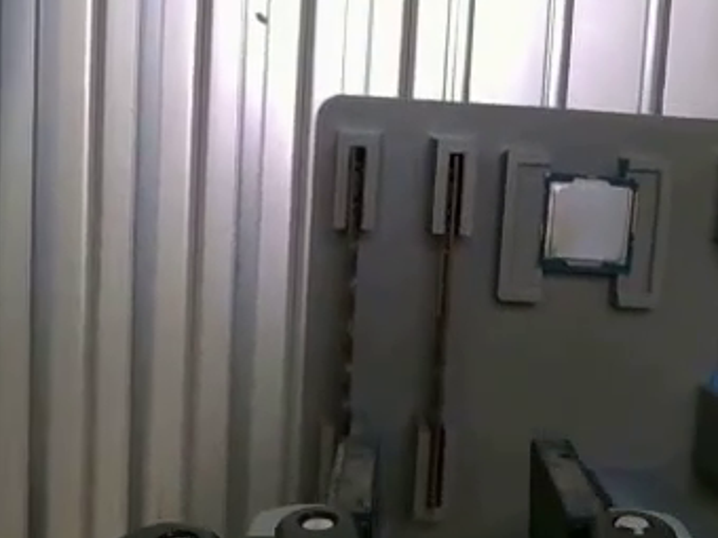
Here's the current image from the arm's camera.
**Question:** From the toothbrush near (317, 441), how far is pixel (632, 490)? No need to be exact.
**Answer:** no toothbrush visible

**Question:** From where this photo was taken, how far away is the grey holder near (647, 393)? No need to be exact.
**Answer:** 334 mm

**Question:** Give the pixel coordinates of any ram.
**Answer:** (440, 319)

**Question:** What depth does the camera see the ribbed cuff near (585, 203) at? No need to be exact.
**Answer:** not in the image

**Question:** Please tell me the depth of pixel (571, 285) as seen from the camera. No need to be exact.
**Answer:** 327 mm

